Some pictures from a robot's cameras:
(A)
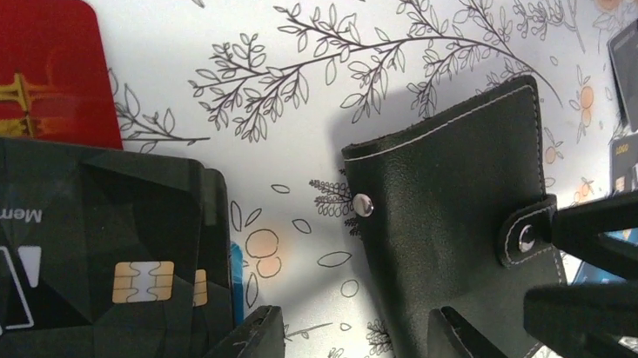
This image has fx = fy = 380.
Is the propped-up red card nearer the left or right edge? Left
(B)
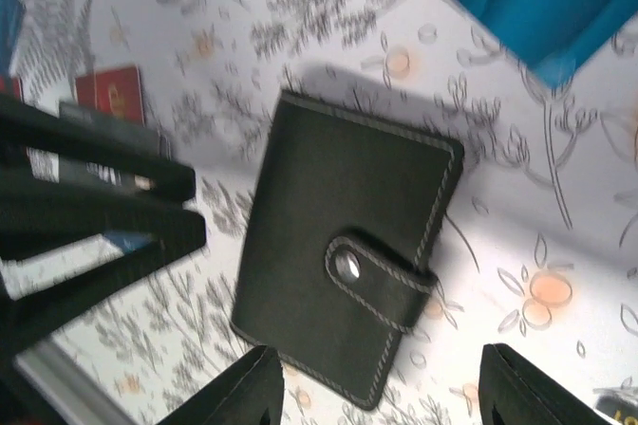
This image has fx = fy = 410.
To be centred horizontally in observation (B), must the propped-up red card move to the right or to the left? Right
